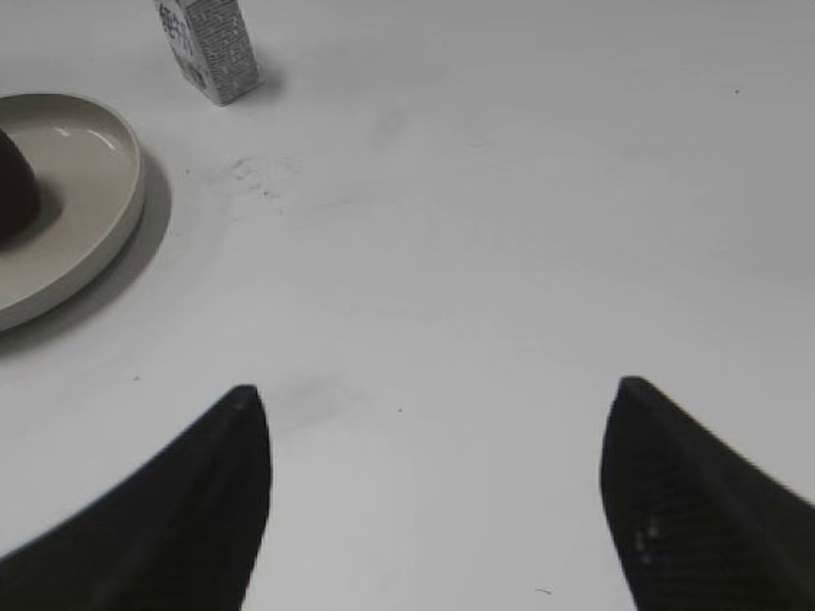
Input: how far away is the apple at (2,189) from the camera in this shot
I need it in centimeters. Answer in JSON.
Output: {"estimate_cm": 45.2}
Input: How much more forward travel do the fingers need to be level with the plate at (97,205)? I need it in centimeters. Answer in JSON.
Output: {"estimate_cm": 38.0}
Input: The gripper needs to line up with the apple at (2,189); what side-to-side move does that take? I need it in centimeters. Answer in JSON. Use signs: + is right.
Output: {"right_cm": -26.9}
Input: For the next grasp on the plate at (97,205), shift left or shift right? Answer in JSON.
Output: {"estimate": "left"}
